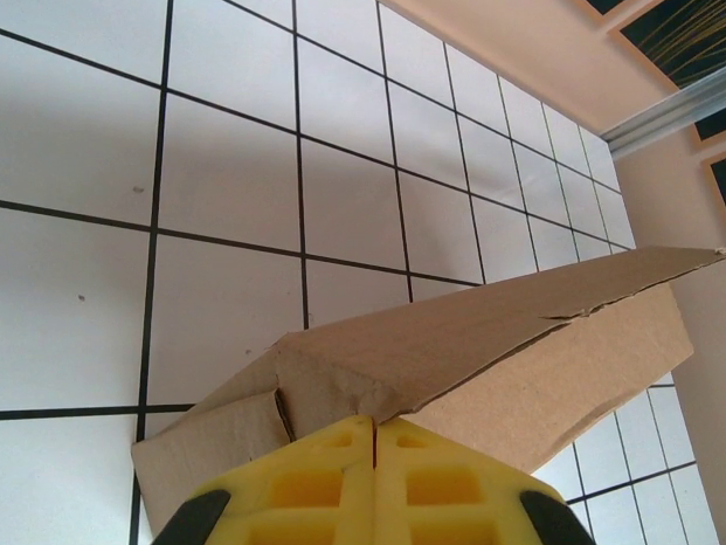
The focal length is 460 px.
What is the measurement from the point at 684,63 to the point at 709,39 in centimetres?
4.4

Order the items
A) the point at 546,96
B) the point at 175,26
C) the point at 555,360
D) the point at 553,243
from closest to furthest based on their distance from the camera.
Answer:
the point at 555,360 → the point at 175,26 → the point at 553,243 → the point at 546,96

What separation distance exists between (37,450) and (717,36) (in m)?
0.85

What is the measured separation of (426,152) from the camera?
449 mm

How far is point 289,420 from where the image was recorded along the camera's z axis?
0.420ft

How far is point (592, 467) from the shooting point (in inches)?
18.15

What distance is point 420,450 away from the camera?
0.250 feet

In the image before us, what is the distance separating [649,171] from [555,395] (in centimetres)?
77.3

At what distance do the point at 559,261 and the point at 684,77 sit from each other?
0.41 meters

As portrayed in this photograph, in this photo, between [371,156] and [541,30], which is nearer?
[371,156]

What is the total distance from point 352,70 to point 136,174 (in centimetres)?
23.1

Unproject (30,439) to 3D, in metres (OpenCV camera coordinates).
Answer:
(-0.149, 0.075, 0.205)

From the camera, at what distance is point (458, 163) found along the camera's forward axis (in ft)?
1.57

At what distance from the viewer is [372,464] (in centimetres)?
7.2

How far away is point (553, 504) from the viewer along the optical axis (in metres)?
0.06

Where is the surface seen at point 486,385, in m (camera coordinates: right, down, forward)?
(0.040, 0.036, 0.147)

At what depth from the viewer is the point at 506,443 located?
0.15m

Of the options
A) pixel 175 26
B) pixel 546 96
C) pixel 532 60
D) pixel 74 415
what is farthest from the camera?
pixel 546 96

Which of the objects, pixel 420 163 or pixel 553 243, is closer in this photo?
pixel 420 163

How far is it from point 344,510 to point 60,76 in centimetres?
29.8

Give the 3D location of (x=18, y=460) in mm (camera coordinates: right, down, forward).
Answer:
(-151, 82, 200)

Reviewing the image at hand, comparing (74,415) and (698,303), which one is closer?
(74,415)

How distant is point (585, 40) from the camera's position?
1.984 feet
